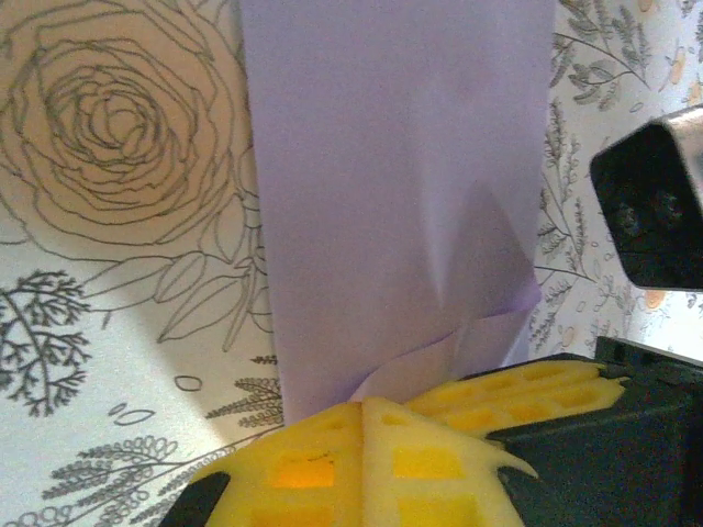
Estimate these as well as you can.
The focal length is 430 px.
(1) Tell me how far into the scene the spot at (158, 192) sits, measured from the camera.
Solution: The spot at (158, 192) sits about 0.070 metres away.
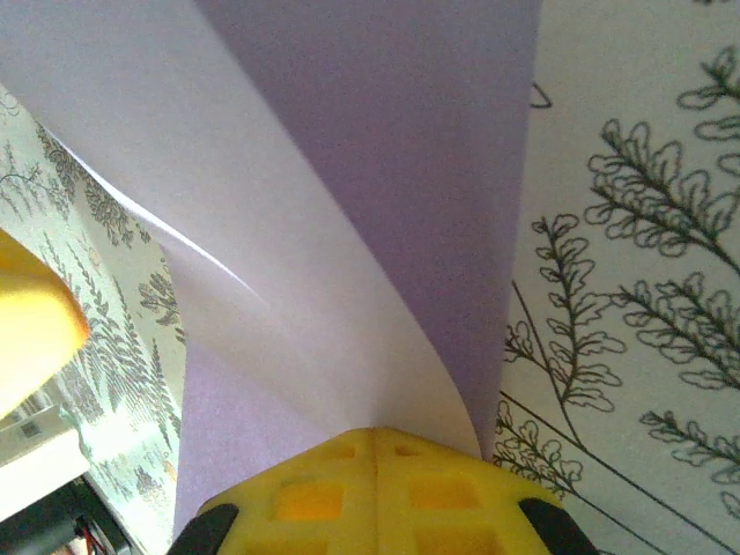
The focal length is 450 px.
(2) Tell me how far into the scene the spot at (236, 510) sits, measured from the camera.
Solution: The spot at (236, 510) sits about 0.061 metres away.
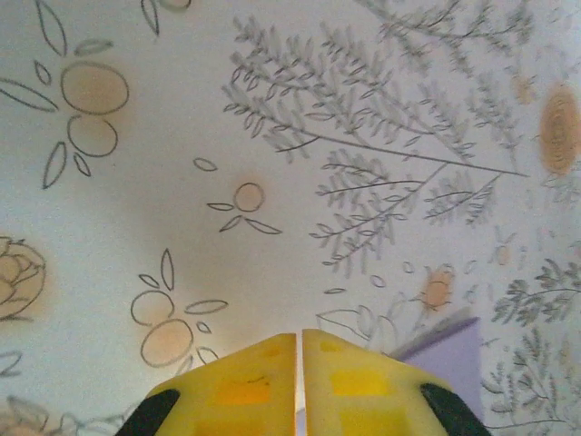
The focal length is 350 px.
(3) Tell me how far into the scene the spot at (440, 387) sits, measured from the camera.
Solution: The spot at (440, 387) sits about 0.063 metres away.
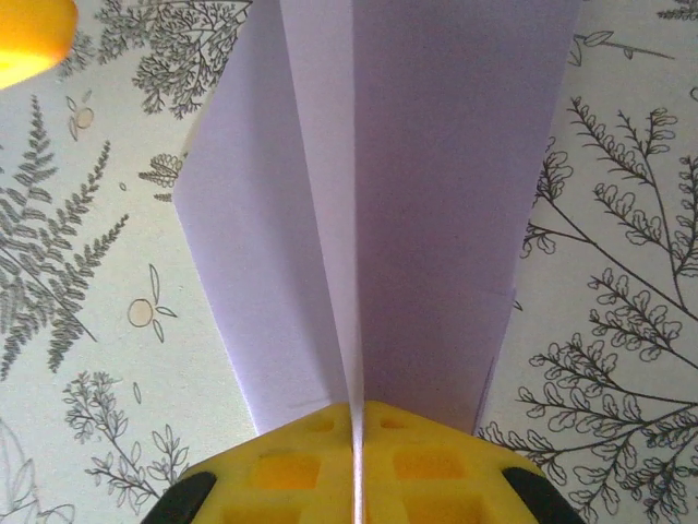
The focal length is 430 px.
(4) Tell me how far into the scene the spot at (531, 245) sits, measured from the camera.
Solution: The spot at (531, 245) sits about 0.094 metres away.
